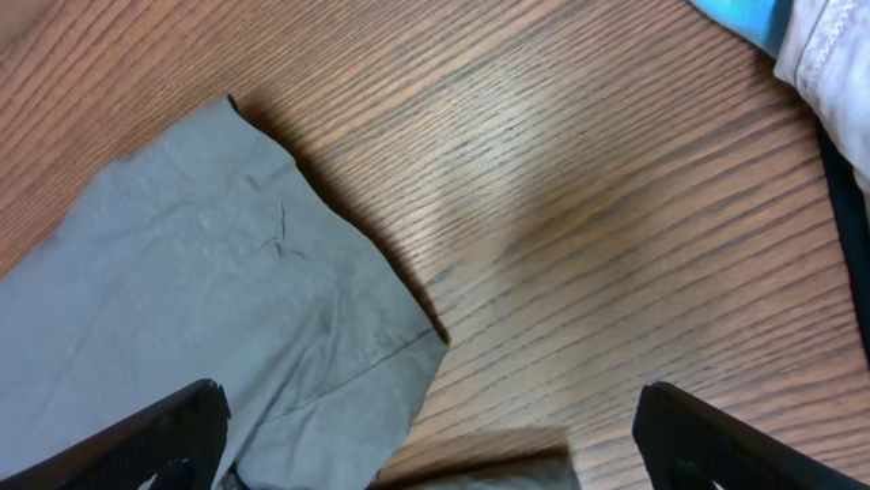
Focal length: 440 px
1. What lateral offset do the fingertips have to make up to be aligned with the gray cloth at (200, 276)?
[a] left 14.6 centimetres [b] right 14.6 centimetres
[a]
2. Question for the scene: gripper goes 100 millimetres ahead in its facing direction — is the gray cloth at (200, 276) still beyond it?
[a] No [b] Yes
[b]
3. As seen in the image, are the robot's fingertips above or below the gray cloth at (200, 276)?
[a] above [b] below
[b]
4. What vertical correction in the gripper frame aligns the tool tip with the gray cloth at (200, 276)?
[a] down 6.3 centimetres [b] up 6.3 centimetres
[a]
